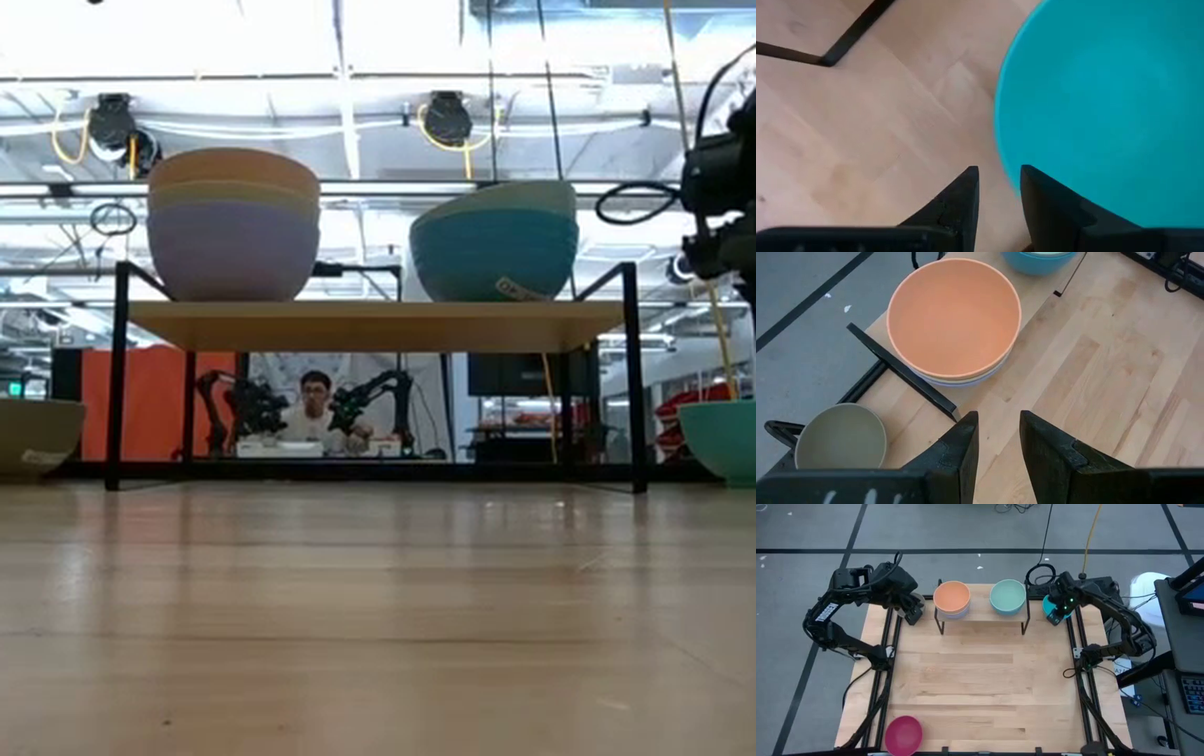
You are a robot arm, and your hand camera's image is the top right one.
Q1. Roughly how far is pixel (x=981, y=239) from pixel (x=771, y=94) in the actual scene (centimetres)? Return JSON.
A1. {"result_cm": 21.8}

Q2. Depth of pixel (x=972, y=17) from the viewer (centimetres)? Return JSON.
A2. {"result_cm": 19.9}

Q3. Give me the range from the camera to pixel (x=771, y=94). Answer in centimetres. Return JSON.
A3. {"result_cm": 20.7}

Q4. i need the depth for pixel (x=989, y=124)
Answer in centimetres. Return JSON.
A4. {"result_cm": 20.8}

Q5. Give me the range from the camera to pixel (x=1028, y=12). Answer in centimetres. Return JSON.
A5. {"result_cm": 19.8}

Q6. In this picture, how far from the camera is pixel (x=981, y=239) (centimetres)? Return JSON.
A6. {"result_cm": 21.8}

